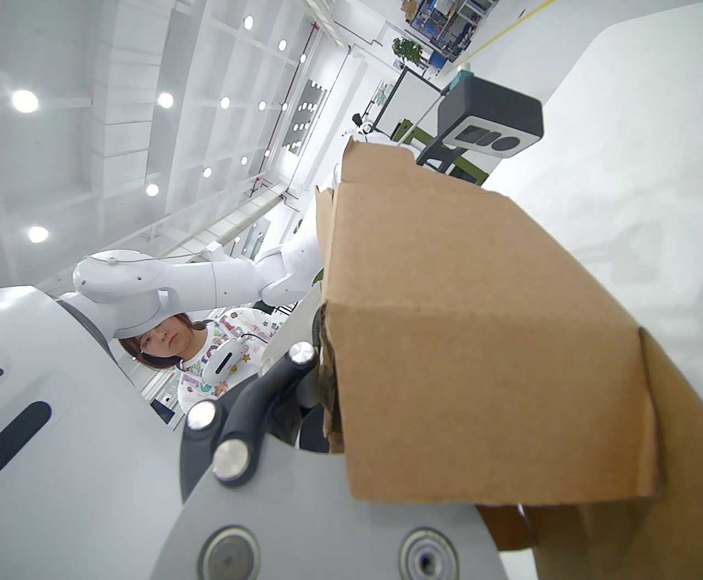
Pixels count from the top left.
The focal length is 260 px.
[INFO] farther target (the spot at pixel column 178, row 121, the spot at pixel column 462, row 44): The spot at pixel column 178, row 121
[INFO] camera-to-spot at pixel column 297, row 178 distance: 18.0 ft
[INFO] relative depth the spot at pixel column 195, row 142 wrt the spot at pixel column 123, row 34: 5.3 ft
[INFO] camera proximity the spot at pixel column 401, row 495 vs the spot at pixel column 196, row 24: The spot at pixel column 401, row 495
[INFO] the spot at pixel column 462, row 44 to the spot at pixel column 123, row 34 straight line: 13.5 ft
